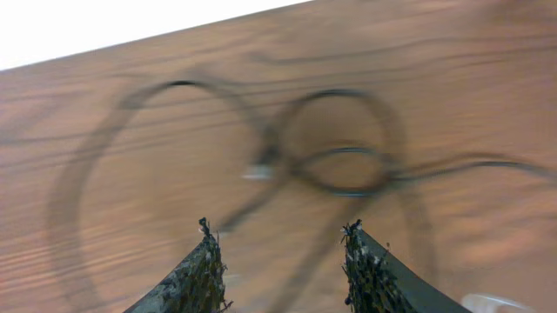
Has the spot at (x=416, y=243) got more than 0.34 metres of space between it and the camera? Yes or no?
No
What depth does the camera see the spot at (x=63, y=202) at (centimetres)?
Roughly 28.5 centimetres from the viewpoint.
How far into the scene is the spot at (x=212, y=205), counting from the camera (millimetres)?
I'd estimate 281 millimetres.
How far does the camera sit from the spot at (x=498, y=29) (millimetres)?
356 millimetres or so.
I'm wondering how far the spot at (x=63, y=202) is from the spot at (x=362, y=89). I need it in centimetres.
It comes to 34.3 centimetres.
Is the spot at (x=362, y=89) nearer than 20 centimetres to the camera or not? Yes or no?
No
